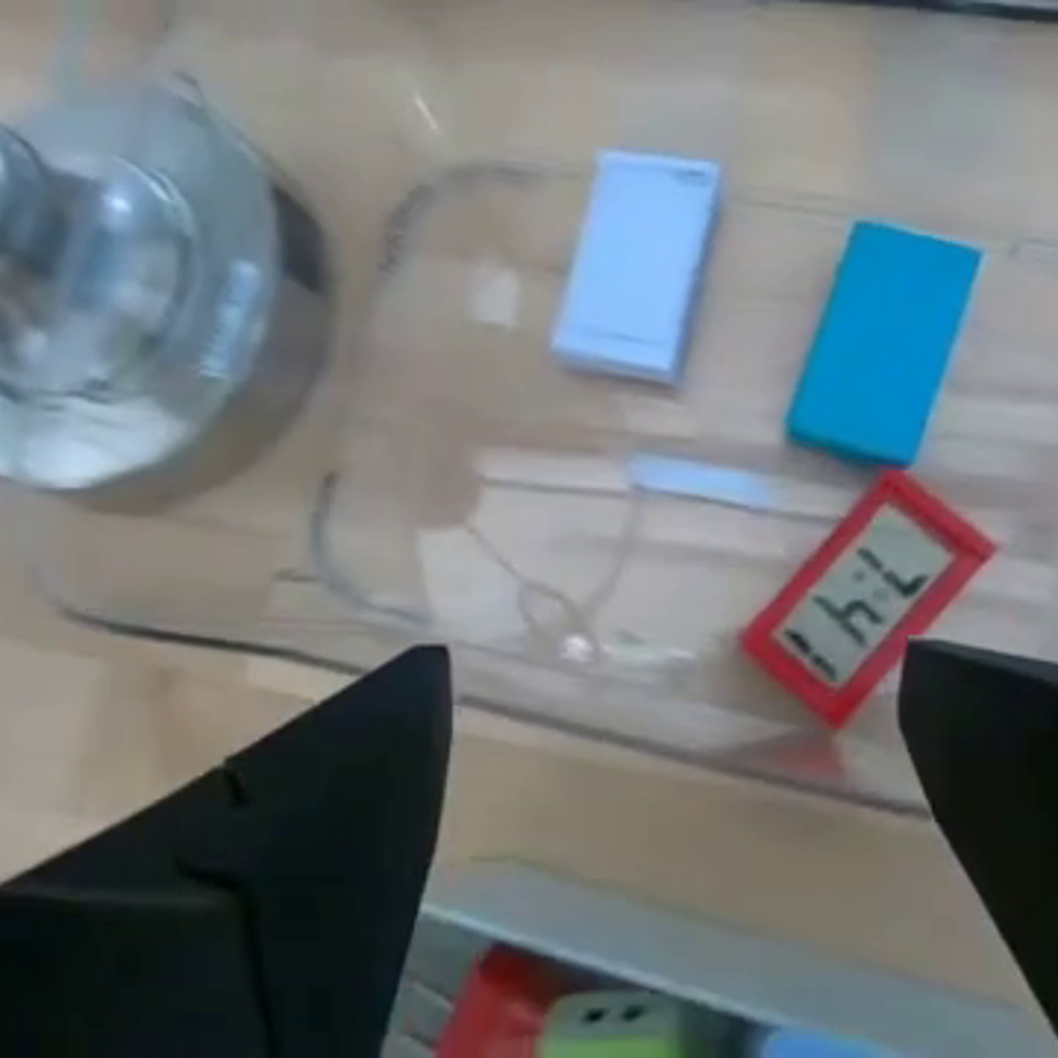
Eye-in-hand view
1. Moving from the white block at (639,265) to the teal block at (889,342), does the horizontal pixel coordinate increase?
Yes.
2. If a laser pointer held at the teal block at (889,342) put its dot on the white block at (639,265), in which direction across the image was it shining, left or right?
Left.
